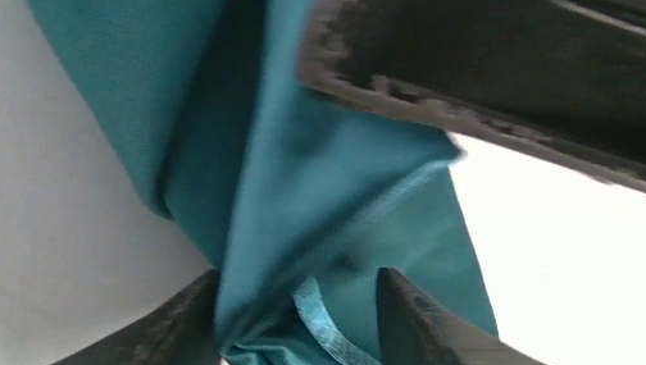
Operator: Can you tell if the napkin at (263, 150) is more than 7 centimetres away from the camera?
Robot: Yes
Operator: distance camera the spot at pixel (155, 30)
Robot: 11.8 centimetres
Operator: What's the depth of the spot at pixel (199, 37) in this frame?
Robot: 12.4 centimetres
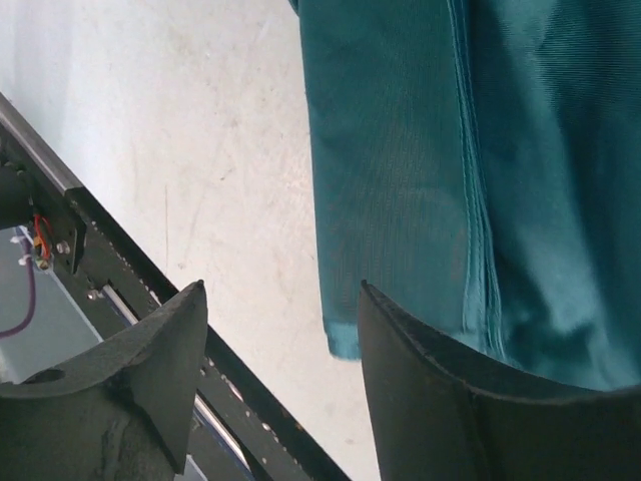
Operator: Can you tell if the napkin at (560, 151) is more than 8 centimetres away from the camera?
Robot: Yes
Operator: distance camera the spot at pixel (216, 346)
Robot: 32.4 centimetres
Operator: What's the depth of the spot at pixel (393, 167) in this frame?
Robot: 18.8 centimetres
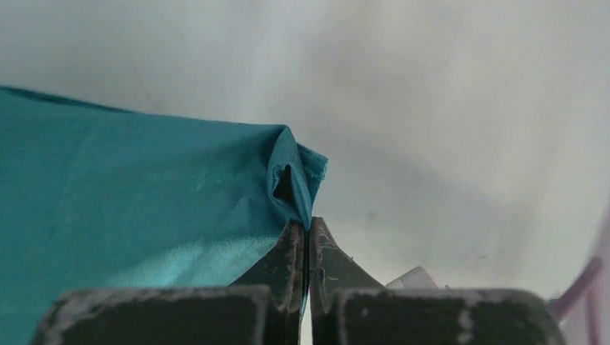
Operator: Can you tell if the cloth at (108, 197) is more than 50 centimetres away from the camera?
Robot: No
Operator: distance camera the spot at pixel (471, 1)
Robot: 41.2 centimetres
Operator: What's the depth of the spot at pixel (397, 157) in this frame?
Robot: 40.6 centimetres
